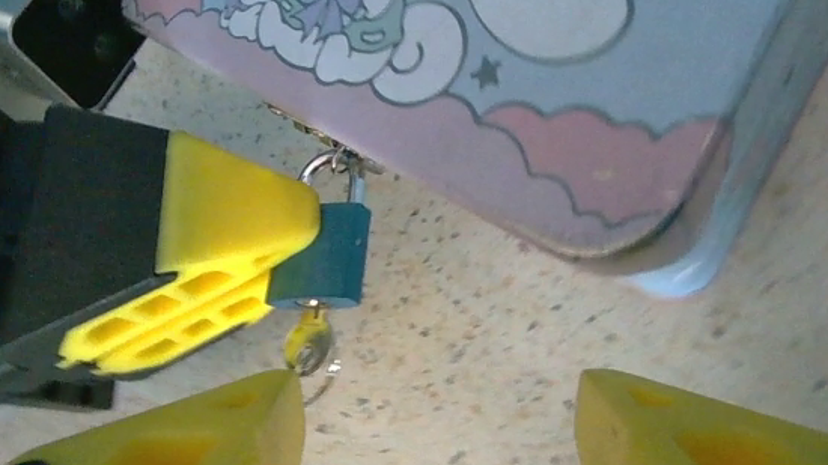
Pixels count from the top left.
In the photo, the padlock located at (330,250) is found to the left of the gripper.
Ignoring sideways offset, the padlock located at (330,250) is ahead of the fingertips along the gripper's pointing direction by 53 mm.
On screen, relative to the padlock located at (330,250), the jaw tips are lower.
